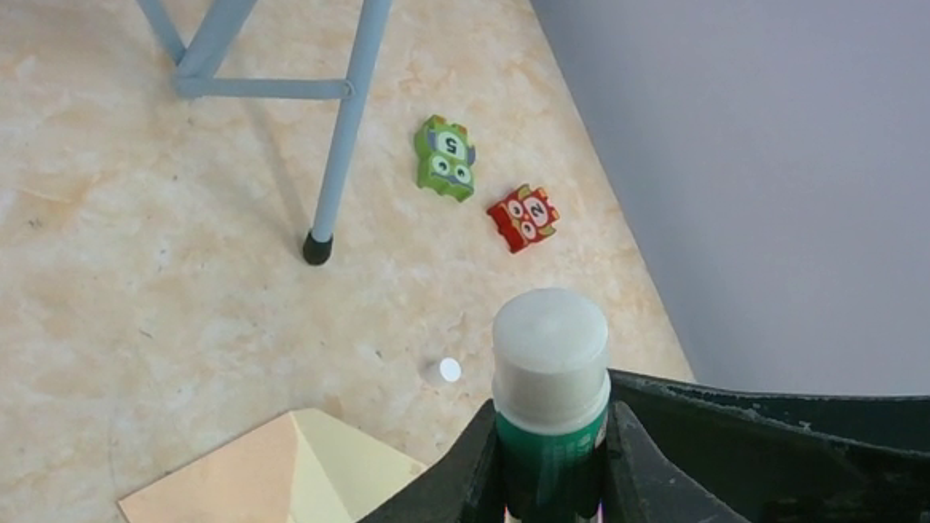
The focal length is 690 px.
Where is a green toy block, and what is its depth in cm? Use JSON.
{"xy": [444, 149], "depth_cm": 60.8}
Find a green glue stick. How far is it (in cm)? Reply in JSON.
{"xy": [552, 383], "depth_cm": 10.8}
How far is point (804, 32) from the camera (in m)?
0.687
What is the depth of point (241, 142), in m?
0.497
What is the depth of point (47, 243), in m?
0.392
